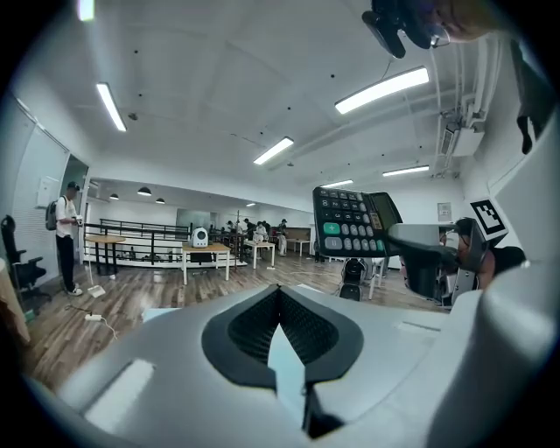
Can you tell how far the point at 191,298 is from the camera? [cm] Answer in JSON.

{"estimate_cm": 167.3}

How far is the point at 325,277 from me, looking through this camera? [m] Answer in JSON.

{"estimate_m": 3.192}

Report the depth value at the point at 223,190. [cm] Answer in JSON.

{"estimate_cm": 350.2}

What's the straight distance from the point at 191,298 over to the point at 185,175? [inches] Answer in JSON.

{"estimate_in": 113.5}

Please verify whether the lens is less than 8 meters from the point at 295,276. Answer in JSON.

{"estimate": true}

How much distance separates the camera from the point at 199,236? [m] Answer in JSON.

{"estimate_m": 2.354}

